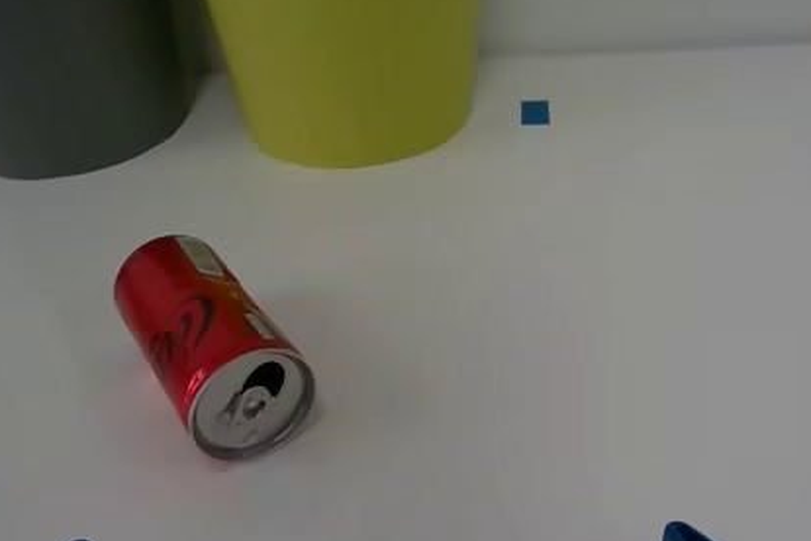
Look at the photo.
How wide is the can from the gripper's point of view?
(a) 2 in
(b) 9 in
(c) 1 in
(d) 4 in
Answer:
a
